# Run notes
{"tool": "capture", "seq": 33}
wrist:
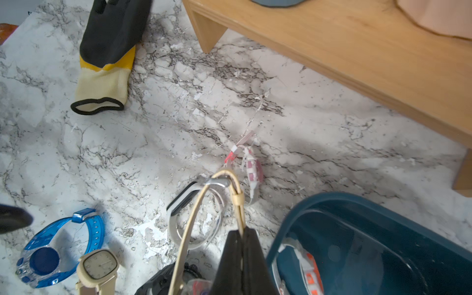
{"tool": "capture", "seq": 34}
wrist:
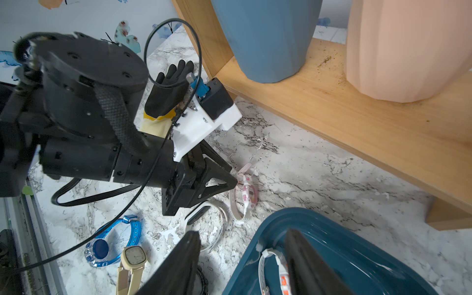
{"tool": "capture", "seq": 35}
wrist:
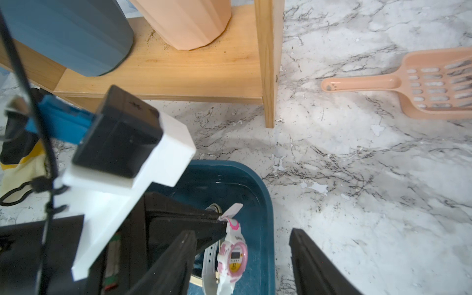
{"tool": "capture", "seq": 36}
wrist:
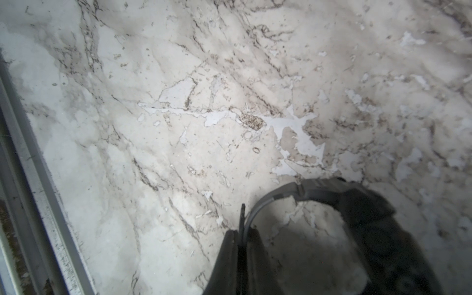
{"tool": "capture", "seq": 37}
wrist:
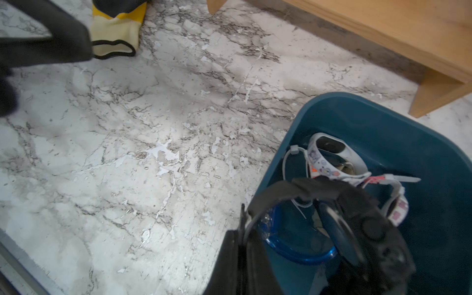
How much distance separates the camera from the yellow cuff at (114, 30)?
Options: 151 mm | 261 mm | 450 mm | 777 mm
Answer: 261 mm
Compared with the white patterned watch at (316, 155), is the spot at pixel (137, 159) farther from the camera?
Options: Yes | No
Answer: Yes
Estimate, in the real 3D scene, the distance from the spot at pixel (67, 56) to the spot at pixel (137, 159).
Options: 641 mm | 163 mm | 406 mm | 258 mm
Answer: 163 mm
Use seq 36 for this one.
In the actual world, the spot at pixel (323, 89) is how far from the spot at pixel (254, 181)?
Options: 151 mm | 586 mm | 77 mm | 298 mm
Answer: 77 mm
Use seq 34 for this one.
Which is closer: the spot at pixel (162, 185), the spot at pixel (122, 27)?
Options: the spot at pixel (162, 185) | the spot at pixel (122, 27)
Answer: the spot at pixel (162, 185)
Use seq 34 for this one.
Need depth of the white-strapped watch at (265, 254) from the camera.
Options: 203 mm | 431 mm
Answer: 203 mm
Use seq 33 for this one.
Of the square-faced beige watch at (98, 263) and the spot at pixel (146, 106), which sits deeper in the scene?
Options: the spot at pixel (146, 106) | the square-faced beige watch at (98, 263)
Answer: the spot at pixel (146, 106)
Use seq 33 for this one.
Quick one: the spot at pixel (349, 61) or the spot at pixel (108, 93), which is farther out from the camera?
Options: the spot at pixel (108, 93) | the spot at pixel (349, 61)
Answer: the spot at pixel (108, 93)
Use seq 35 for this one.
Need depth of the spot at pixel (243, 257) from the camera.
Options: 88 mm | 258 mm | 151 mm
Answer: 151 mm
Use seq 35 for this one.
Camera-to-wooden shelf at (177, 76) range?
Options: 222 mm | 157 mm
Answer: 222 mm
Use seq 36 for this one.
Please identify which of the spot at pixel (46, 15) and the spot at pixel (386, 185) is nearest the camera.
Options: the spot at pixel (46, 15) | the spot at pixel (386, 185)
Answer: the spot at pixel (386, 185)
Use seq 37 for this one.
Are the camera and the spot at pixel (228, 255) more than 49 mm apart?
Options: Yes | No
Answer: Yes
